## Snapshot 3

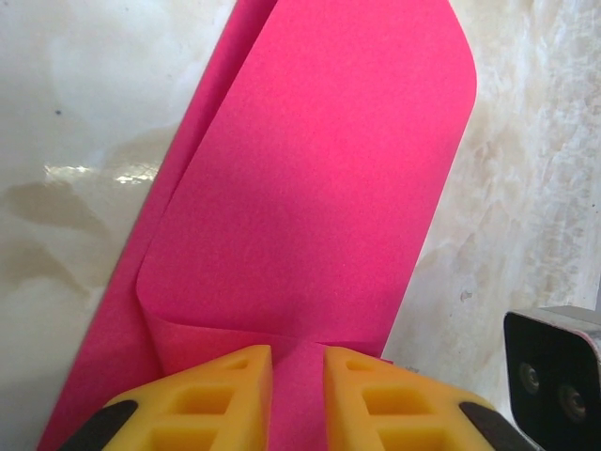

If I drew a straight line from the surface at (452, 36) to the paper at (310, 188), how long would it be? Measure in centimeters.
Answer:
8.9
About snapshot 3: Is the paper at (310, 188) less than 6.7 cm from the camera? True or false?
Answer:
False
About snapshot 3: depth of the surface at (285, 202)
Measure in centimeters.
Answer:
9.3
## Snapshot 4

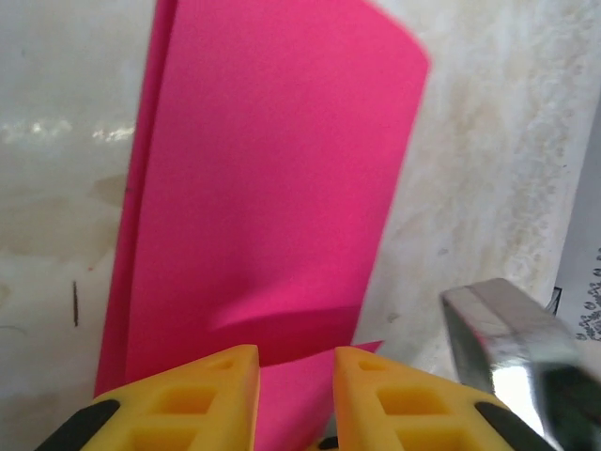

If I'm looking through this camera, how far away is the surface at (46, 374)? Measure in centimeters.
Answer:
7.4
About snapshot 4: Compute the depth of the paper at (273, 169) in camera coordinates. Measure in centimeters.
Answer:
10.3
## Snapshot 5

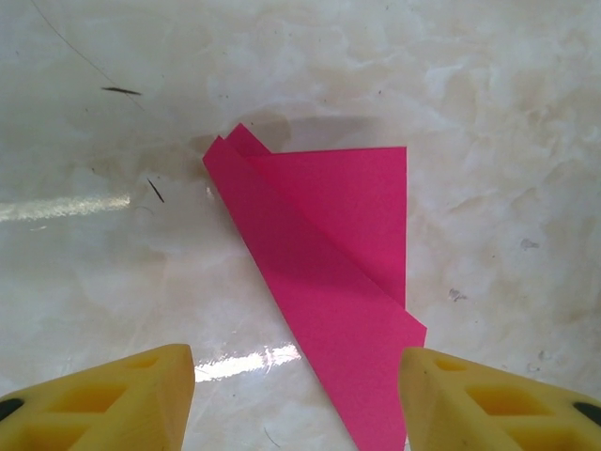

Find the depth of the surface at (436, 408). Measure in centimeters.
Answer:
7.1
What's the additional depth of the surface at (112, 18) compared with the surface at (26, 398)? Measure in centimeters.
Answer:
6.2
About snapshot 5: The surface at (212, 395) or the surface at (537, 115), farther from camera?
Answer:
surface at (537, 115)
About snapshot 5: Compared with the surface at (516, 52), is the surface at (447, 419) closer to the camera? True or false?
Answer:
True
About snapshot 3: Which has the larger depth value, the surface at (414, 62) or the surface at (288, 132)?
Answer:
surface at (414, 62)
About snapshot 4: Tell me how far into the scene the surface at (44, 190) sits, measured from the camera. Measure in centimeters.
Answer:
6.6
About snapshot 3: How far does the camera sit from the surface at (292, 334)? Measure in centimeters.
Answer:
10.2
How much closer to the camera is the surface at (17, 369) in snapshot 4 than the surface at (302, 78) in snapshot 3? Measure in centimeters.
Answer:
2.1
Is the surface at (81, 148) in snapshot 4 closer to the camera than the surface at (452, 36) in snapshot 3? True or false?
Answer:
True
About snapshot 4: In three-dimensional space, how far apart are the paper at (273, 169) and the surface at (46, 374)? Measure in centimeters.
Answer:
7.0
